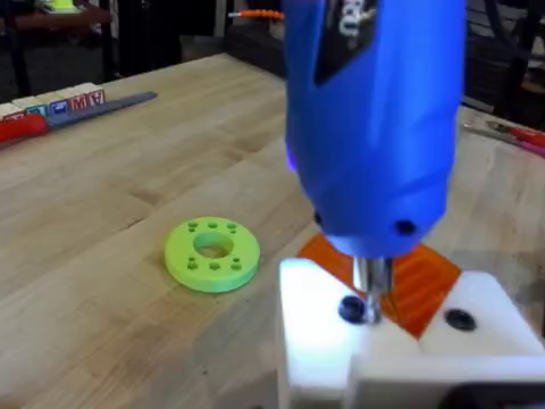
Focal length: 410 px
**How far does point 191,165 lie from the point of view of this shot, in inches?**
20.8

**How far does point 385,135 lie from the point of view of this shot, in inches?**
4.8

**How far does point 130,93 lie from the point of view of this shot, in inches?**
26.6

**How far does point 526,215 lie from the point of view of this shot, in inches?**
22.0

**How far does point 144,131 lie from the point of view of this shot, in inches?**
23.0

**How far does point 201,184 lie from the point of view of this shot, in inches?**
19.6

